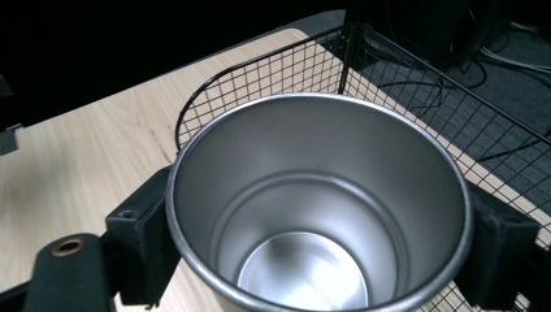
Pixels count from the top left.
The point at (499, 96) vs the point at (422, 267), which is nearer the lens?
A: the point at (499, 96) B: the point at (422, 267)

B

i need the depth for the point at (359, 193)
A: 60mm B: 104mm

B

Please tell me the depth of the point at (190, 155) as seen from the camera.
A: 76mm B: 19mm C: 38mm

A

